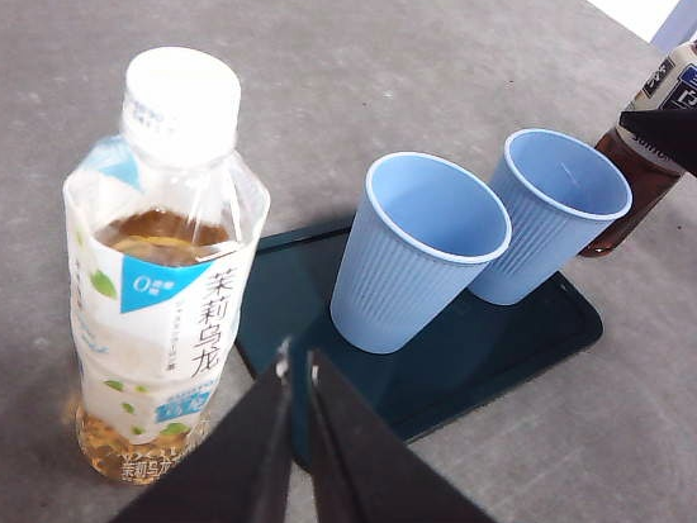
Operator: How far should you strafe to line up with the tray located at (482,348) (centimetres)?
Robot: Right by 12.2 cm.
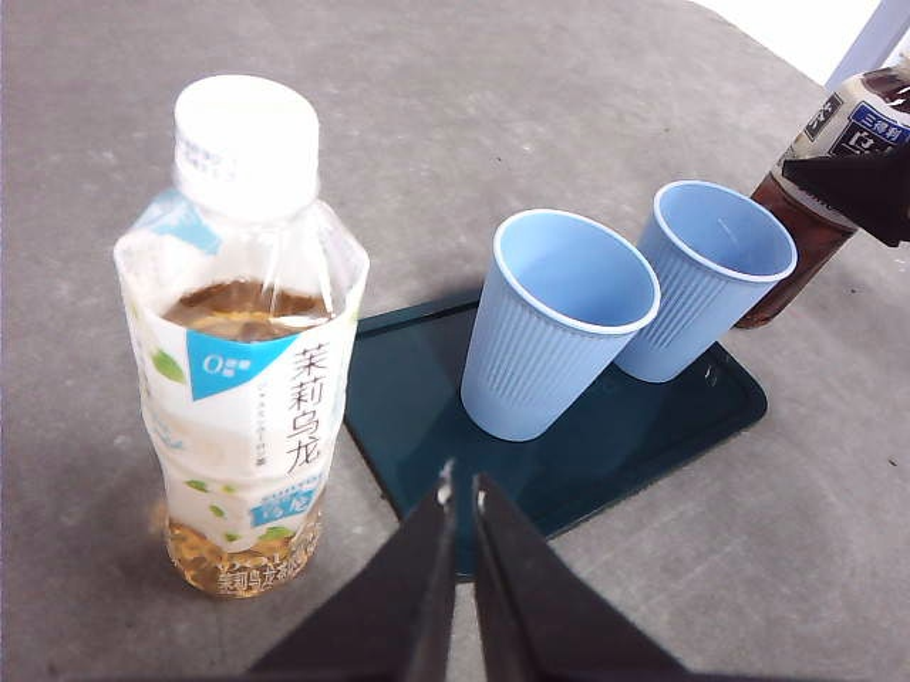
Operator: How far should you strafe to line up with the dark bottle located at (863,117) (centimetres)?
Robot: Right by 21.8 cm.
